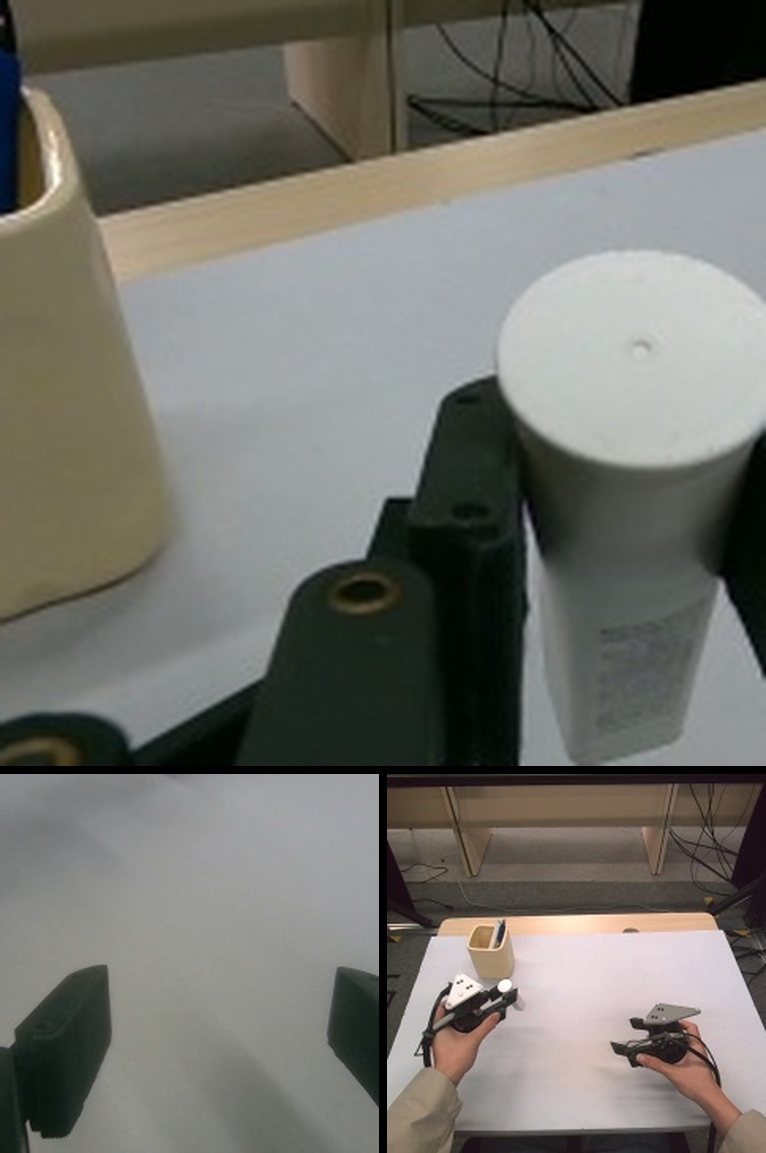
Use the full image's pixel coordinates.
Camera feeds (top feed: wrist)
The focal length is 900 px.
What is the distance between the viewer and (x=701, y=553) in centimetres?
9.1

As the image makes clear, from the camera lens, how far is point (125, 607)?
255 millimetres

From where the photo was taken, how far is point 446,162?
1.666 feet

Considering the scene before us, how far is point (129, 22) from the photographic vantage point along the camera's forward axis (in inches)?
61.24

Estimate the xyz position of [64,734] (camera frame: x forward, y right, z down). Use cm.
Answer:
(6.2, -2.0, 2.3)

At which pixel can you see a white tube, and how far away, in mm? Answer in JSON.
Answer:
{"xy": [636, 471], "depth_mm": 79}

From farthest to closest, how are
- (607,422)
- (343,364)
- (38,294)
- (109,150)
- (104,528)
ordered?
(109,150) → (343,364) → (104,528) → (38,294) → (607,422)

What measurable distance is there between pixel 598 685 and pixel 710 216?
335 mm

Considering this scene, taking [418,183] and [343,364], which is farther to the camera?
[418,183]

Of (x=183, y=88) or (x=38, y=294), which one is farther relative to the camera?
(x=183, y=88)

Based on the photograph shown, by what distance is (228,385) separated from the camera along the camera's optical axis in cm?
32.9

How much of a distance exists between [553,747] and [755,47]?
138.6 centimetres

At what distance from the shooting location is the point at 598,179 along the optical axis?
0.438 metres

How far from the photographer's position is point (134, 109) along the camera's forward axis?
7.494ft

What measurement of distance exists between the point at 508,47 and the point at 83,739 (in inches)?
84.93

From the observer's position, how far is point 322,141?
6.949ft

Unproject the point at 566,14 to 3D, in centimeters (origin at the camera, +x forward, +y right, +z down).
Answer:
(183.3, 38.4, -77.2)

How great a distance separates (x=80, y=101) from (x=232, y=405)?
2.228 metres
